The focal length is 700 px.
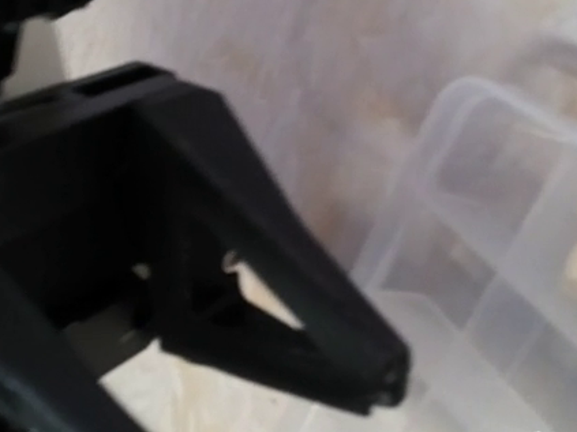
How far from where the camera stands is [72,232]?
15.3cm

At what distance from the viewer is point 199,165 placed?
135 millimetres

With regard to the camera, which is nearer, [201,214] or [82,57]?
[201,214]

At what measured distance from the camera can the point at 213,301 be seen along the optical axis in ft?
0.538

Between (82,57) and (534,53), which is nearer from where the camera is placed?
(534,53)

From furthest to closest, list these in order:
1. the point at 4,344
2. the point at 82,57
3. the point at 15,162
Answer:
the point at 82,57
the point at 15,162
the point at 4,344

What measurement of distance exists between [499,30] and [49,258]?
0.112m

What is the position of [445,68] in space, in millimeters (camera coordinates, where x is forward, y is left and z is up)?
(162, -38, 35)

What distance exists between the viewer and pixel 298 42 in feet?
0.735

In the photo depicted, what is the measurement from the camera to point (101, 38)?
453mm

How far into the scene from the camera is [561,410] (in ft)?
0.395

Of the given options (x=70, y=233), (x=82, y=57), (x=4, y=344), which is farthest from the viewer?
(x=82, y=57)

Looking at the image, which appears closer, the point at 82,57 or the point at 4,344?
the point at 4,344

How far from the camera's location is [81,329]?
160 mm

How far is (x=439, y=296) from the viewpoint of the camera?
0.499 feet

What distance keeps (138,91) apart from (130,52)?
252mm

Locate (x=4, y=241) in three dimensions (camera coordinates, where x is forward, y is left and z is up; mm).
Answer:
(132, 56, -5)

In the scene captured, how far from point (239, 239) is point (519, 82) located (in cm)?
6.7

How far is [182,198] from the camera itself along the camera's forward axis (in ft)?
0.465

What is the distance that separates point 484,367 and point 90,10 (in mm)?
449

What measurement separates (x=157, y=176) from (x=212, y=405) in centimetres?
11.6

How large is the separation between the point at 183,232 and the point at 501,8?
3.39 inches

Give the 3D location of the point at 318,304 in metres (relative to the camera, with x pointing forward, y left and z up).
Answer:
(0.123, -0.005, -0.016)
